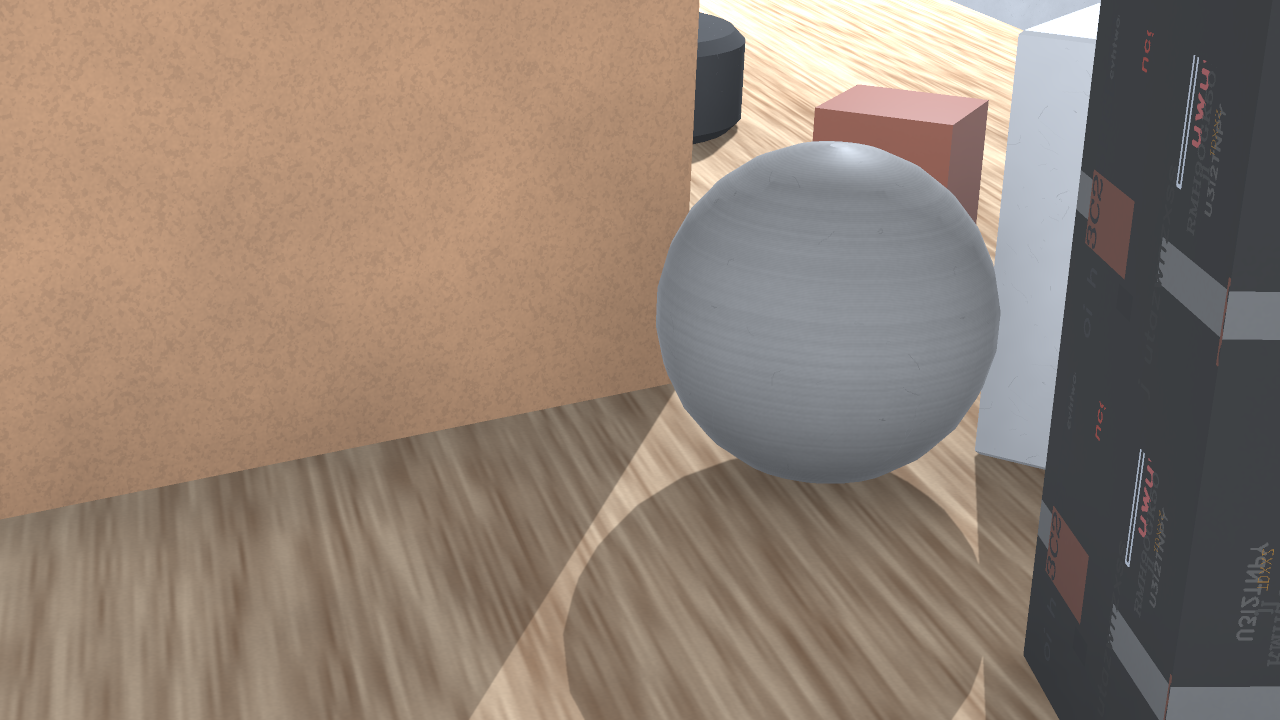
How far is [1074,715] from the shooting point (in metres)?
0.287

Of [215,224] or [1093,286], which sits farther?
[215,224]

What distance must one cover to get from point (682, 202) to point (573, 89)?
40 millimetres

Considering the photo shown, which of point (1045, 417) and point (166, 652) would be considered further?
point (1045, 417)

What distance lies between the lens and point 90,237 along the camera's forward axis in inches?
13.50

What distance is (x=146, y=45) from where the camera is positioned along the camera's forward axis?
1.110 ft

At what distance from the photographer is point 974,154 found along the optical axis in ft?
1.788

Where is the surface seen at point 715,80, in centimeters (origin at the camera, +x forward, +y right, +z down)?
(65.0, 2.6, -9.5)

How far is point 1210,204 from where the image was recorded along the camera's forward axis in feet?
0.774

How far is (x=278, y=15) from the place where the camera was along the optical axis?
1.151 ft

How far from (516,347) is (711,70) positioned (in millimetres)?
267

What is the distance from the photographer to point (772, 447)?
0.356 meters

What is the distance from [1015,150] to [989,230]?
0.632ft

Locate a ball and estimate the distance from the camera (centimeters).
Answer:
[828,312], 34.1 centimeters

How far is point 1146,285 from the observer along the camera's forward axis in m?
0.258

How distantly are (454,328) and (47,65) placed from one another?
10.1cm

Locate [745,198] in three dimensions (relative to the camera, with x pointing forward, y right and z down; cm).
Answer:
(35.5, 2.0, -3.0)

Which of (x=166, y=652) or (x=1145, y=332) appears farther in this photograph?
(x=166, y=652)
